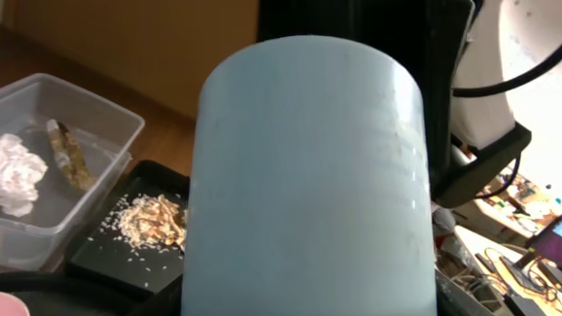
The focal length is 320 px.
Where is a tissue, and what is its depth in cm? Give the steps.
Pixel: (17, 176)
Opposite edges: (24, 147), (24, 215)
Span in pixels = 215 - 147 = 68 px
Real span ≈ 9.8 cm
Distance from the camera = focal length · real span / span in pixels = 320 · 9.8 / 68 = 46.1 cm
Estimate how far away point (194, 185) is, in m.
0.08
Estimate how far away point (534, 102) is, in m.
2.64
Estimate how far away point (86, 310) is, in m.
0.41
